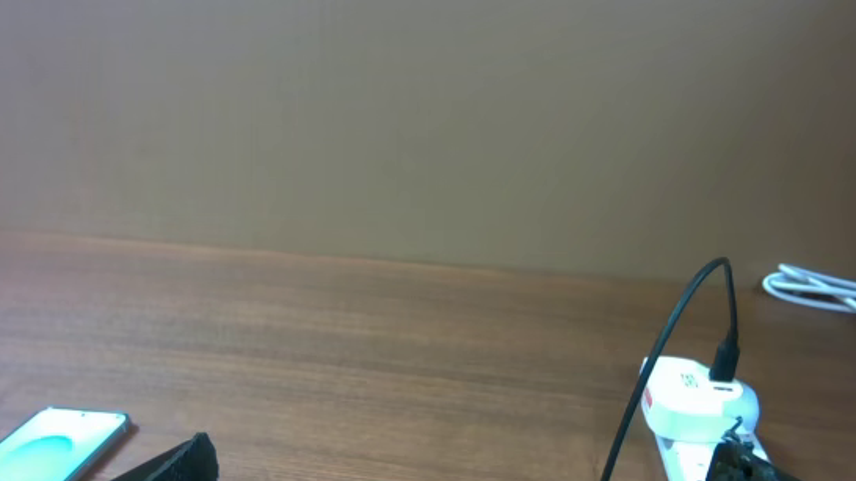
[request] How far to the left or right of where the gripper is pointing is the phone near [19, 478]?
[A] right by 270 millimetres
[B] left by 270 millimetres
[reply] [B]
[request] Along the tool's pointing axis, how far past the tip is the phone near [19, 478]?
[A] 100 millimetres
[B] 155 millimetres
[C] 64 millimetres
[D] 42 millimetres
[reply] [B]
[request] Would you say the end effector should go up or down, in its camera view, to point directly at the phone near [19, 478]?
[A] up
[B] down
[reply] [B]
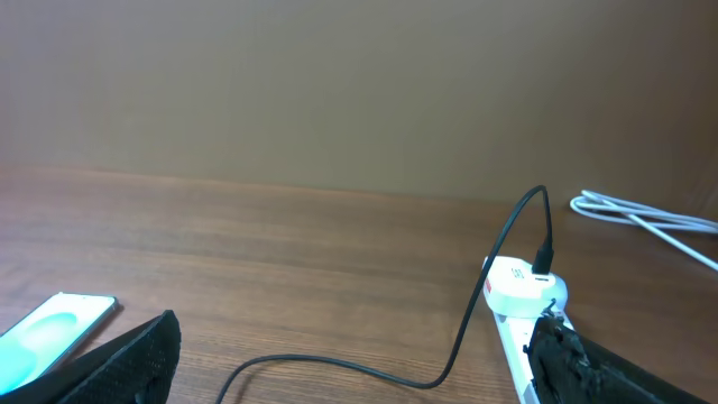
[request] How far to the left or right of where the gripper is pointing is the phone near [48, 334]?
[A] right by 269 millimetres
[B] left by 269 millimetres
[reply] [B]
[request] Along the tool's pointing axis, how far past the tip is the phone near [48, 334]?
[A] 390 millimetres
[B] 253 millimetres
[C] 164 millimetres
[D] 107 millimetres
[reply] [C]
[request] Would you say the end effector should go up or down, in its camera view, to point directly at the phone near [48, 334]?
[A] down
[B] up
[reply] [A]
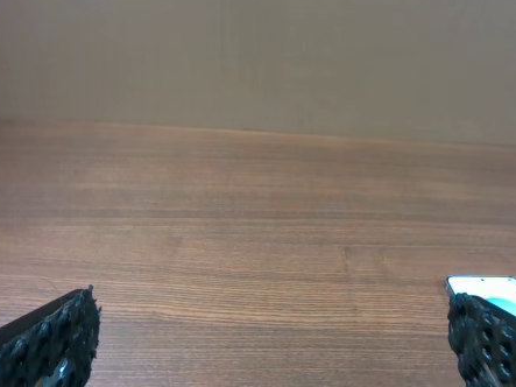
[request] How far to the left or right of where the gripper is pointing is the phone near [502, 289]?
[A] left by 198 millimetres
[B] right by 198 millimetres
[reply] [B]
[request] Along the tool's pointing axis, how far past the tip is the phone near [502, 289]?
[A] 187 millimetres
[B] 89 millimetres
[reply] [A]
